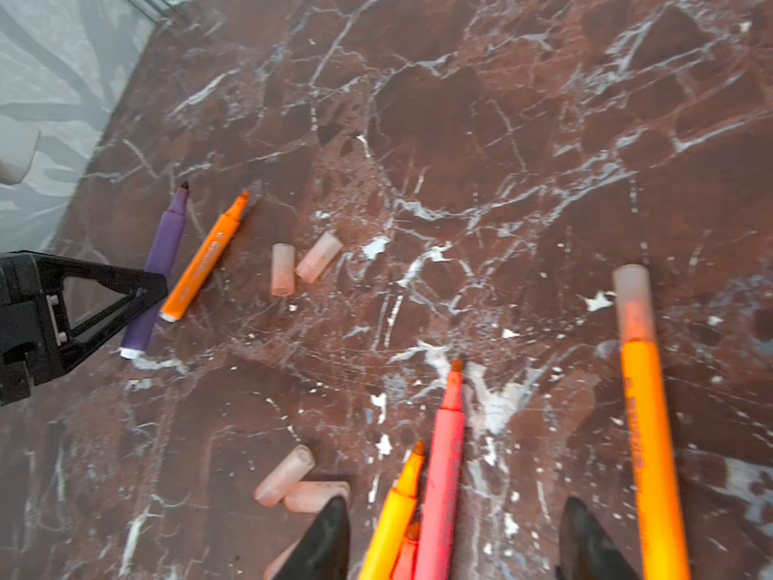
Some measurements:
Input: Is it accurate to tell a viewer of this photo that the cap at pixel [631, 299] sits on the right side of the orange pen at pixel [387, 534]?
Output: yes
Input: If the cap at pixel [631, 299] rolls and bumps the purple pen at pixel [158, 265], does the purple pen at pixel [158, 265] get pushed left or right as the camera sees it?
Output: left
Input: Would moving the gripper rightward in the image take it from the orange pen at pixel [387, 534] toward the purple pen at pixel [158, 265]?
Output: no
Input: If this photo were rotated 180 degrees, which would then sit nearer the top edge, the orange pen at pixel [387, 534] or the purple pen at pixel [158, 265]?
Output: the orange pen
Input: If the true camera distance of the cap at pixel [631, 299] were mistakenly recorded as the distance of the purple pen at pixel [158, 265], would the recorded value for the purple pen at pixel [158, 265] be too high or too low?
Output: too low
